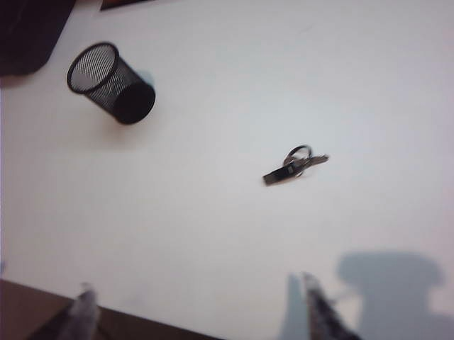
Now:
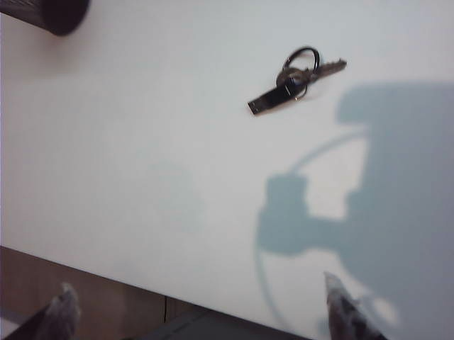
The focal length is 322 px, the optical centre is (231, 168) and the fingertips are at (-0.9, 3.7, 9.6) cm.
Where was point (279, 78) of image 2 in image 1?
[285, 161]
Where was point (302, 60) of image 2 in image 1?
[300, 153]
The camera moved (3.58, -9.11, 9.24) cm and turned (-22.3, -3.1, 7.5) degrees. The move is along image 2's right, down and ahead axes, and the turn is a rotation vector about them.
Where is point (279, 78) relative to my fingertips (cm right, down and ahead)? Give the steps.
Match in image 1: (285, 161)
Lens distortion: small
With the camera's turn undone = (285, 161) rotated by (22.3, 3.1, -7.5) degrees = (299, 18)
Shift in y = 18 - 78 = -60 px
Pixels from centre = 18 - 168 = -150 px
Depth = (focal length * move down - pixels from centre * move ahead) / shift = (322 * (-9.11) - (-150) * 9.24) / (-60) = (-2933.42 - (-1386)) / (-60) = -1547.42 / (-60) = 25.8 cm
Right of the camera = (x - centre x) * depth / focal length = (279 - 231) * 25.8 / 322 = 3.8 cm
Down from the camera = (y - centre y) * depth / focal length = (78 - 168) * 25.8 / 322 = -7.2 cm
Offset = (right, down, depth) - fingertips = (3.8, -7.2, 25.8) - (-0.9, 3.7, 9.6) = (4.7, -10.9, 16.2) cm
Between the fingers? no
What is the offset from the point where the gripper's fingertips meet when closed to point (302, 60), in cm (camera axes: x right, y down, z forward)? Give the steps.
Match in image 1: (300, 153)
Lens distortion: small
With the camera's turn undone = (300, 153) rotated by (22.3, 3.1, -7.5) degrees = (315, 5)
Shift in y = 5 - 60 = -55 px
Pixels from centre = 5 - 168 = -163 px
Depth = (focal length * move down - pixels from centre * move ahead) / shift = (322 * (-9.11) - (-163) * 9.24) / (-55) = (-2933.42 - (-1506.12)) / (-55) = -1427.3 / (-55) = 26.0 cm
Right of the camera = (x - centre x) * depth / focal length = (302 - 231) * 26.0 / 322 = 5.7 cm
Down from the camera = (y - centre y) * depth / focal length = (60 - 168) * 26.0 / 322 = -8.7 cm
Offset = (right, down, depth) - fingertips = (5.7, -8.7, 26.0) - (-0.9, 3.7, 9.6) = (6.6, -12.4, 16.4) cm
Between the fingers? no
